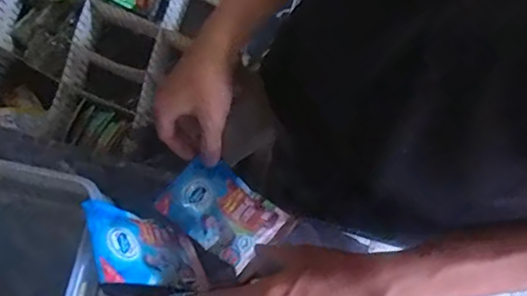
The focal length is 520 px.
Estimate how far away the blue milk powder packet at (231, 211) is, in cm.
57.0
